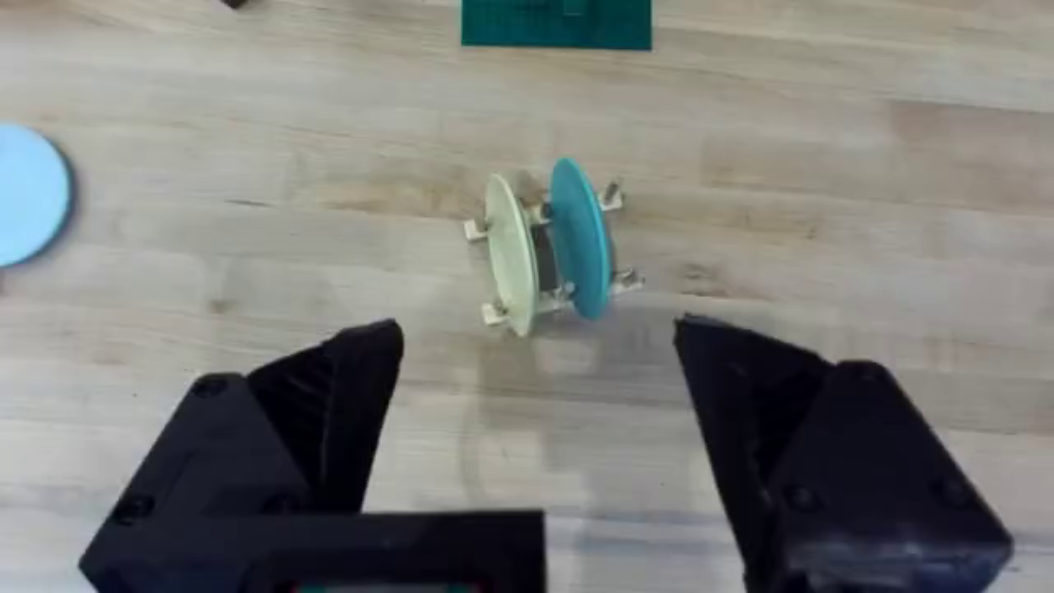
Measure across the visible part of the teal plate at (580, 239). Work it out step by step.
Physical size ~ 10.9 cm
Edges: (564, 159), (596, 317)
Size in the image = sqrt((596 - 564)**2 + (317 - 159)**2) = 161 px
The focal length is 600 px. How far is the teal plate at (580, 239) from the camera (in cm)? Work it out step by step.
Distance = focal length * physical size / size in the image = 600 * 10.9 / 161 = 40.6 cm
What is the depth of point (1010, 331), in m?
0.493
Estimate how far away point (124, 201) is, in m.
0.478
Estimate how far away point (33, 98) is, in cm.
48.5
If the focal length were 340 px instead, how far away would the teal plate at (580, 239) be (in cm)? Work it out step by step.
Distance = focal length * physical size / size in the image = 340 * 10.9 / 161 = 23.0 cm
